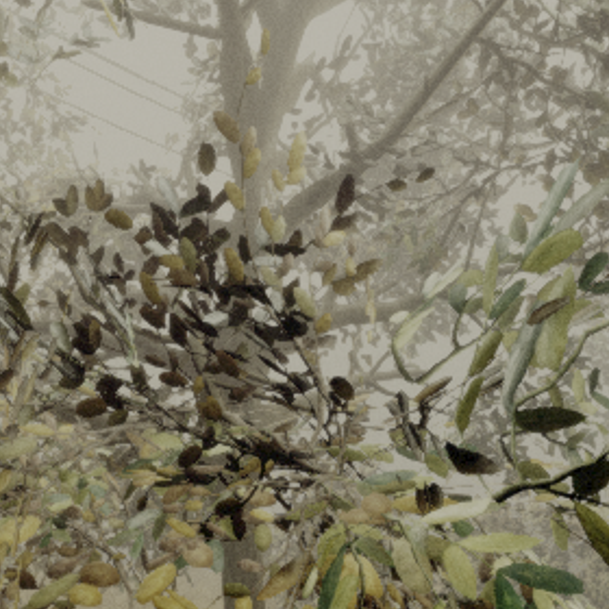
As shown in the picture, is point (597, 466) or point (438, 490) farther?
point (438, 490)

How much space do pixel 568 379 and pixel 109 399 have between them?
7447 millimetres

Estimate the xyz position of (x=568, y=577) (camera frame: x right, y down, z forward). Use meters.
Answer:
(0.58, 0.62, 1.56)

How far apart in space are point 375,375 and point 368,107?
3.60m

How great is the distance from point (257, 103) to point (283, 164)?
5.37 feet

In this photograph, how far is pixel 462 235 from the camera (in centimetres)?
1092

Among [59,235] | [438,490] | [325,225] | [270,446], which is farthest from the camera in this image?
[59,235]

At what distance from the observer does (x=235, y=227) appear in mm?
7441

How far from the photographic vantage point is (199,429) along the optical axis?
3.33m

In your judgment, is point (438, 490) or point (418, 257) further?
point (418, 257)

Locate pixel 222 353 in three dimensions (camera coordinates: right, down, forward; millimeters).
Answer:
(-314, 195, 2571)

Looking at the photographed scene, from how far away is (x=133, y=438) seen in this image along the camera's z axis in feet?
12.1

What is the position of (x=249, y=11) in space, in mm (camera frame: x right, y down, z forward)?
(-554, -2506, 6637)

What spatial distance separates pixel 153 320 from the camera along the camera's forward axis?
101 inches

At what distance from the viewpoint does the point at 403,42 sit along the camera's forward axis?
926cm

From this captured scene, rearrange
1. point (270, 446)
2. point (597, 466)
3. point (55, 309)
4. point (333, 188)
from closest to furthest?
1. point (597, 466)
2. point (270, 446)
3. point (333, 188)
4. point (55, 309)

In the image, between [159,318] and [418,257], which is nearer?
[159,318]

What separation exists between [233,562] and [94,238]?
591 centimetres

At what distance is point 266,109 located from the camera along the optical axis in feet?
25.4

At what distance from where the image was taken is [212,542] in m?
2.46

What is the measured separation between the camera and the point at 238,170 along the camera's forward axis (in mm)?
7416

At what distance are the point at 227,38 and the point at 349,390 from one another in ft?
16.9

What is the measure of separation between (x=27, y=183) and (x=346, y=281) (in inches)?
114
